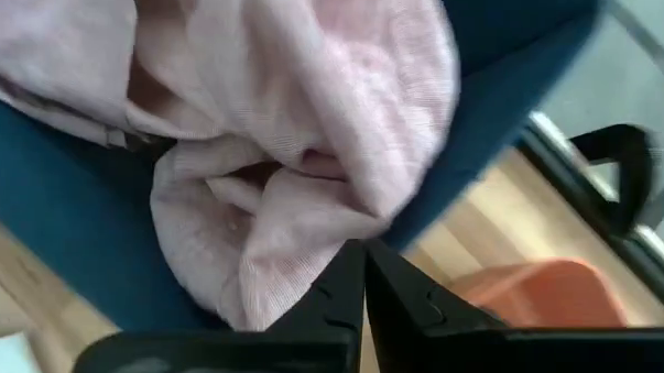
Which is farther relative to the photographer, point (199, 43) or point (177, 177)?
point (177, 177)

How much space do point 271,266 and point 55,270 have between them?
0.084 metres

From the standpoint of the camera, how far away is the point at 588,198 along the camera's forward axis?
30.4cm

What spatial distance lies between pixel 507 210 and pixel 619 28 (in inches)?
64.25

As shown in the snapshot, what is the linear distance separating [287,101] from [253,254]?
0.067 metres

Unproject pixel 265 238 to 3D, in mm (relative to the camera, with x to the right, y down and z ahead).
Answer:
(-28, 22, 153)

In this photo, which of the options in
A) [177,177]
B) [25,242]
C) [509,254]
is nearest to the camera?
[25,242]

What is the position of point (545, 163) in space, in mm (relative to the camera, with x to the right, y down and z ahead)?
(187, -20, 309)

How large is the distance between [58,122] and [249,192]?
11.5 cm

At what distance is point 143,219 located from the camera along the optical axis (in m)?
0.206

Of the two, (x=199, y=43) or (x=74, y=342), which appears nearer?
(x=199, y=43)

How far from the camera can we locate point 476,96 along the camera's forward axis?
0.759 ft

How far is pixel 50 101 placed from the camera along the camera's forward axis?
194 mm

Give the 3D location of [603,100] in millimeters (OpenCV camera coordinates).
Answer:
(1053, -333, 1367)

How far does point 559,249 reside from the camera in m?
0.310

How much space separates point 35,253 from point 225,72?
10.4 cm

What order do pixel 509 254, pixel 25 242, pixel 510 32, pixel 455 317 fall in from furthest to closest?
pixel 509 254, pixel 510 32, pixel 25 242, pixel 455 317

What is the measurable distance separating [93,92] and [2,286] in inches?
6.98

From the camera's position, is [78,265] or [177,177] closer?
[78,265]

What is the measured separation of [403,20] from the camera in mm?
162

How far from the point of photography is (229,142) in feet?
0.625

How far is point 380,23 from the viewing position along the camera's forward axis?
0.159 metres

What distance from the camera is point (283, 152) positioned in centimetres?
16.2
